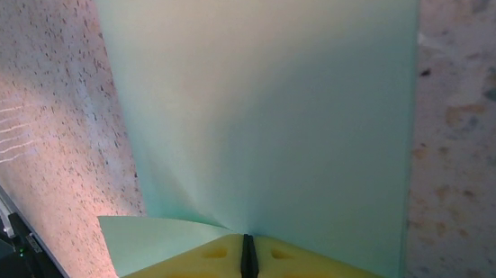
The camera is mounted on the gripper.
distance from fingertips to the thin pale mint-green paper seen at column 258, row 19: 0.06 m
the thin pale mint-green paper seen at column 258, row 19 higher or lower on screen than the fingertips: higher
